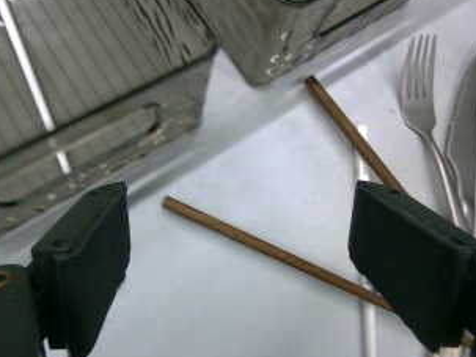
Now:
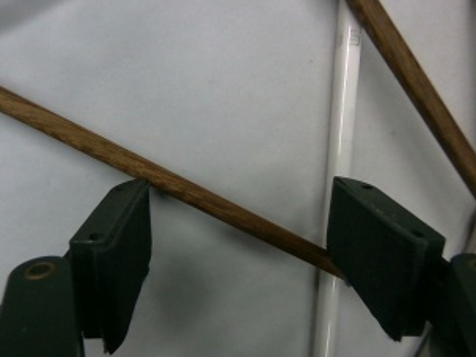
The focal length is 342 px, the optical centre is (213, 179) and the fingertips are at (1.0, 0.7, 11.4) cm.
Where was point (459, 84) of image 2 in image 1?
[425, 191]
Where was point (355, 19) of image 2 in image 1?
[364, 160]
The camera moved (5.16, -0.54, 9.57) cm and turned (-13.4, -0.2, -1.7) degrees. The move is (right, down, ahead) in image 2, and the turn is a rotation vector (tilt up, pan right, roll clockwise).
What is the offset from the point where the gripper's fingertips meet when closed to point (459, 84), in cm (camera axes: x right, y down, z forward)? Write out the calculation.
Same point in image 1: (425, 191)
Lens distortion: small
Corrected for the turn = (425, 191) rotated by (13.4, 0.2, 1.7) degrees = (431, 117)
Parallax in y = 117 - 84 = 33 px
Pixels from centre = 117 - 179 = -62 px
Depth = (focal length * move down - pixels from centre * move ahead) / parallax = (342 * (-0.54) - (-62) * 9.57) / 33 = (-184.68 - (-593.34)) / 33 = 408.66 / 33 = 12.4 cm
Right of the camera = (x - centre x) * depth / focal length = (459 - 213) * 12.4 / 342 = 8.9 cm
Down from the camera = (y - centre y) * depth / focal length = (84 - 179) * 12.4 / 342 = -3.4 cm
From the fingertips = (right, down, depth) - fingertips = (8.9, -3.4, 12.4) - (1.0, 0.7, 11.4) = (7.9, -4.1, 1.0) cm
If I closed now, would that point be between the fingertips? no
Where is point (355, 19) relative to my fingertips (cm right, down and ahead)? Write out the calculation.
Same point in image 1: (364, 160)
Lens distortion: small
Corrected for the turn = (364, 160) rotated by (13.4, 0.2, 1.7) degrees = (373, 82)
Parallax in y = 82 - 19 = 63 px
Pixels from centre = 82 - 179 = -97 px
Depth = (focal length * move down - pixels from centre * move ahead) / parallax = (342 * (-0.54) - (-97) * 9.57) / 63 = (-184.68 - (-928.29)) / 63 = 743.61 / 63 = 11.8 cm
Right of the camera = (x - centre x) * depth / focal length = (355 - 213) * 11.8 / 342 = 4.9 cm
Down from the camera = (y - centre y) * depth / focal length = (19 - 179) * 11.8 / 342 = -5.5 cm
From the fingertips = (right, down, depth) - fingertips = (4.9, -5.5, 11.8) - (1.0, 0.7, 11.4) = (3.9, -6.2, 0.4) cm
If I closed now, would that point be between the fingertips? no
